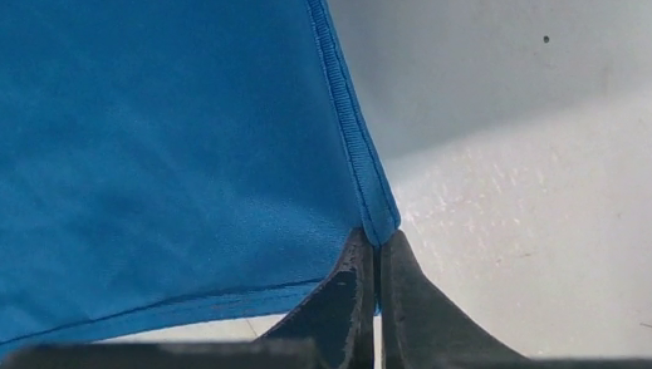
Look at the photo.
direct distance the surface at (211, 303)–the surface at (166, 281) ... 2.0 centimetres
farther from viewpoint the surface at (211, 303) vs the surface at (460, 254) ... The surface at (211, 303)
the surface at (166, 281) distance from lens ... 22.2 centimetres
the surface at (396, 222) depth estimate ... 14.6 centimetres
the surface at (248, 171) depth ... 18.8 centimetres
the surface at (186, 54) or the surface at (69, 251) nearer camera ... The surface at (186, 54)
